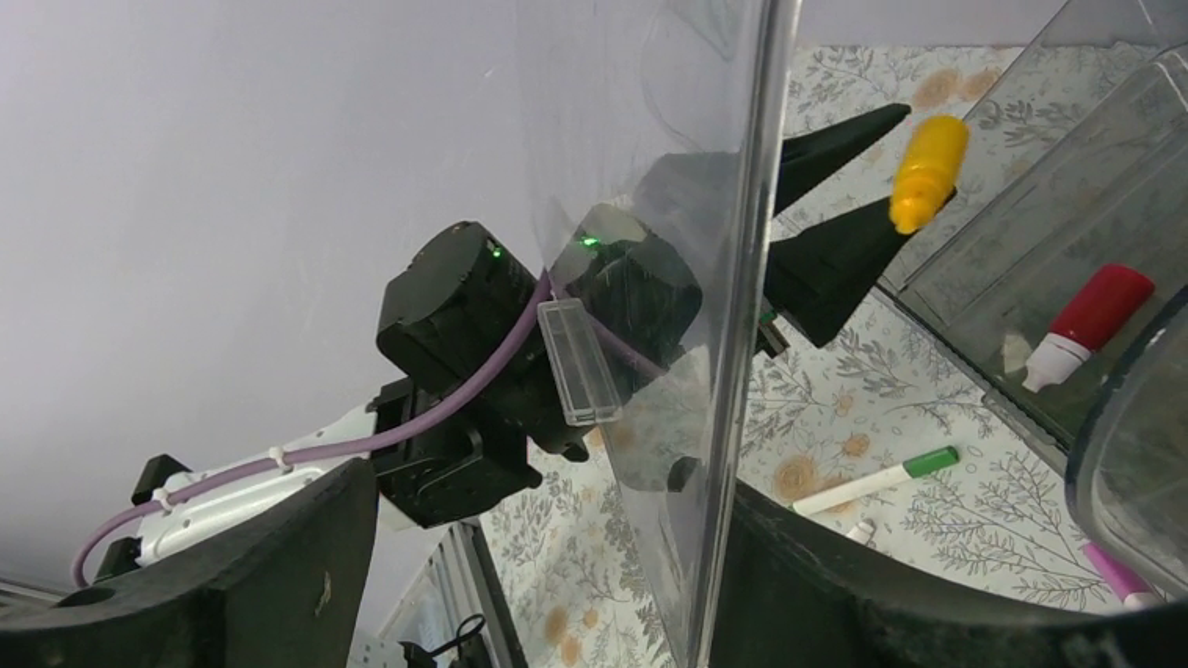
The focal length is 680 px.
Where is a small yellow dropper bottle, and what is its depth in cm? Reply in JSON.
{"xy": [922, 199], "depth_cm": 26.8}
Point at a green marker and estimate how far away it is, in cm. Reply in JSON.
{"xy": [941, 458], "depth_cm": 43.5}
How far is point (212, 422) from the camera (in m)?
0.828
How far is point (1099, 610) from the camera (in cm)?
34.2
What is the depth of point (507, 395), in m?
0.313
